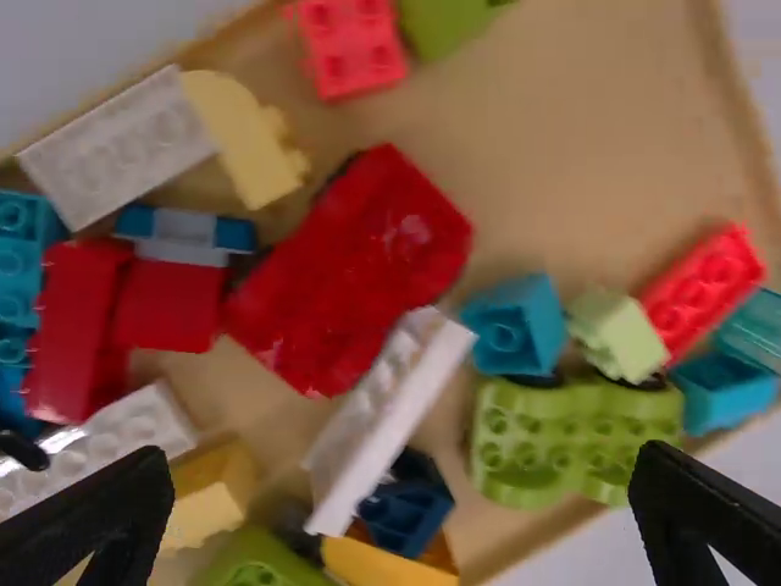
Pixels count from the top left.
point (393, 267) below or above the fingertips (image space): above
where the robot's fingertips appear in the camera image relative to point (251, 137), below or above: below
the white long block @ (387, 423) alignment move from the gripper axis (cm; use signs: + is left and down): [+0.6, +5.3]
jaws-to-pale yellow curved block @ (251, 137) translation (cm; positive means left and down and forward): [+5.2, -5.0, +10.1]
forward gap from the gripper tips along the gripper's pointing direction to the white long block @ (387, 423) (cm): 7.6
